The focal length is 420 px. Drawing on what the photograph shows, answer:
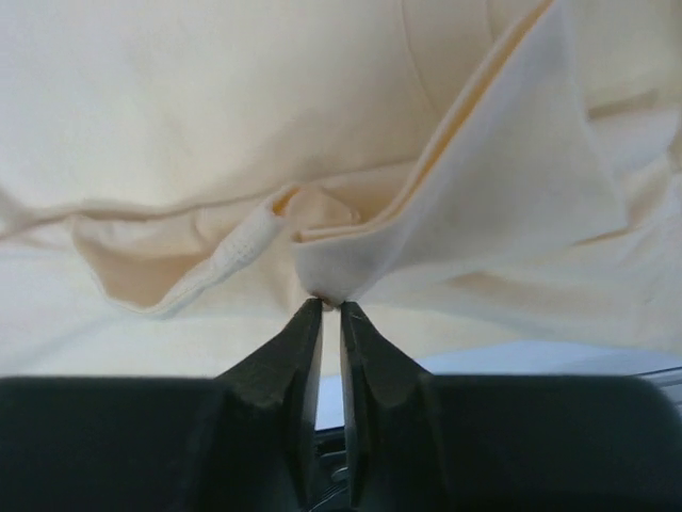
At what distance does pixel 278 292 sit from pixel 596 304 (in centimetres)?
13.8

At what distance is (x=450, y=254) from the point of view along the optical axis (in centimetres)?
16.7

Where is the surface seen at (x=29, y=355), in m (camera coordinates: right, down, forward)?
(-0.148, 0.048, 0.198)

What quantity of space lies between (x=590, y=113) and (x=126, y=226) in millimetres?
170

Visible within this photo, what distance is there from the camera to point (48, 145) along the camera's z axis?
5.38 inches

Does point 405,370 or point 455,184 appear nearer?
point 405,370

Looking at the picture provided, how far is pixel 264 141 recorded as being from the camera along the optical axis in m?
0.140

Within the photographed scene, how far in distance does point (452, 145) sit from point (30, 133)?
138 mm

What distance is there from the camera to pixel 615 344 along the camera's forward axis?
0.194 meters

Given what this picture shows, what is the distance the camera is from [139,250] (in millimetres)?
161

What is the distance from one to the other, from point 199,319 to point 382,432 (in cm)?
15.6

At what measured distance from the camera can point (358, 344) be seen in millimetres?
98

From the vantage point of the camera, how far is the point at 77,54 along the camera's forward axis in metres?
0.121

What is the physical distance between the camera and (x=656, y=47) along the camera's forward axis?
12.9 centimetres

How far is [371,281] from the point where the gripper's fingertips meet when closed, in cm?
2.6

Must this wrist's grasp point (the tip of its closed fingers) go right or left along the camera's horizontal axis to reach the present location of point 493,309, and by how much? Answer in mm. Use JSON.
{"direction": "right", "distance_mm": 71}

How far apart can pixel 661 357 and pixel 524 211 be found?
158 mm

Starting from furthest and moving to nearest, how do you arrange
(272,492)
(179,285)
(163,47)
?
(179,285), (163,47), (272,492)

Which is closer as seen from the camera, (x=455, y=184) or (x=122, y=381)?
(x=122, y=381)

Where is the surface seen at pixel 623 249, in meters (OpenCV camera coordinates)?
(0.113, -0.002, 0.164)

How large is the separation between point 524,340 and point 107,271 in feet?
0.647

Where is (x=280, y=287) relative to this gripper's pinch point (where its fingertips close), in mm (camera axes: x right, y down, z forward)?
(-21, -5, 25)

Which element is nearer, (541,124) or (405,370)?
(405,370)

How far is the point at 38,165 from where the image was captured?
14.1 centimetres

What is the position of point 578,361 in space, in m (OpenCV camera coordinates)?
(0.136, 0.061, 0.236)

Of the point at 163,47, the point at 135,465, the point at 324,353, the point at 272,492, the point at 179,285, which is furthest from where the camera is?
the point at 324,353

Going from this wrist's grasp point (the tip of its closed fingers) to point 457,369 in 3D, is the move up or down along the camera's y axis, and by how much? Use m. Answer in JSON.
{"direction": "down", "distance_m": 0.045}
